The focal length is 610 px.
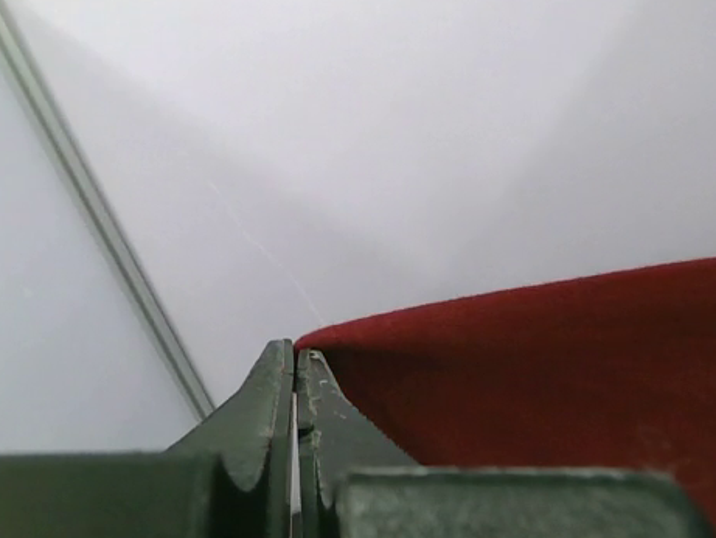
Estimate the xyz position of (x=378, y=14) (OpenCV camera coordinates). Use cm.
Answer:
(2.4, -31.0, 74.8)

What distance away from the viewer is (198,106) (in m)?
0.76

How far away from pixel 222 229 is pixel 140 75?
224 millimetres

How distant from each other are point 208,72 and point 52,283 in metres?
0.32

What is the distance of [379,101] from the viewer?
2.583ft

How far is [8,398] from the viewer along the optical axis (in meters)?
0.55

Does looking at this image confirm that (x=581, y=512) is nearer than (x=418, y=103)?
Yes

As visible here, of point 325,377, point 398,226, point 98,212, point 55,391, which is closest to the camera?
point 325,377

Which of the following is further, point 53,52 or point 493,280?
point 493,280

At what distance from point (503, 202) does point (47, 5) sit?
2.090ft

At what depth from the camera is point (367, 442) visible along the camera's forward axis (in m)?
0.09

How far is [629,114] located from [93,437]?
2.567 feet

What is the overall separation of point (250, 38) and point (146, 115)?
0.542ft

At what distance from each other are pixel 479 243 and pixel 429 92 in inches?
8.83

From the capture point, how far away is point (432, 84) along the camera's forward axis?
30.98 inches

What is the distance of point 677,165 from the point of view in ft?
2.85

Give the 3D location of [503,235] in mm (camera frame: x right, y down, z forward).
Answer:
(205, -47, 879)

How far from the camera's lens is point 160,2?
713 millimetres

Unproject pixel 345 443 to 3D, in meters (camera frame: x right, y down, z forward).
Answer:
(-0.002, 0.025, 0.086)

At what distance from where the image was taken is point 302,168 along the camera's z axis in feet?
2.65

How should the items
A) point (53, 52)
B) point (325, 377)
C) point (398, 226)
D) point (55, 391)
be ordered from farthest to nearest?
point (398, 226)
point (53, 52)
point (55, 391)
point (325, 377)

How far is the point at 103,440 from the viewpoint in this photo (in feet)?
2.17

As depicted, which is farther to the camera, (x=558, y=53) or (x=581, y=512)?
(x=558, y=53)
